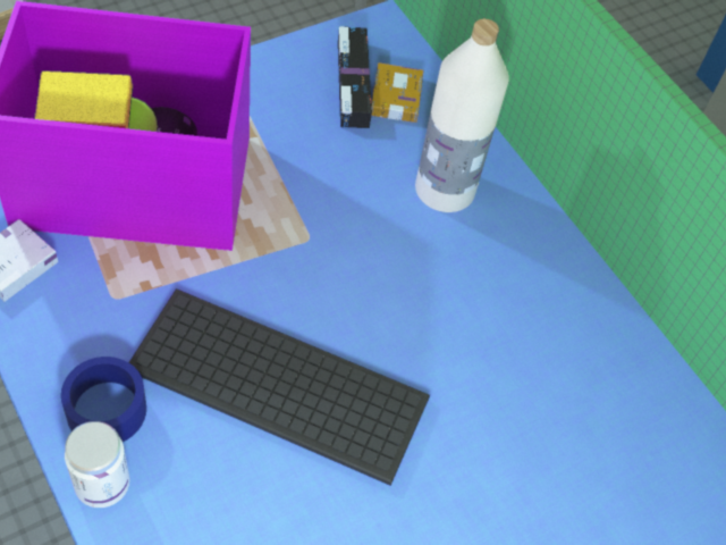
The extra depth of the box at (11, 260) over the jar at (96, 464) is 0.23 m.
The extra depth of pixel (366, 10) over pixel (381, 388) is 0.40 m.
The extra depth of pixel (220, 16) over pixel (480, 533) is 1.44 m.
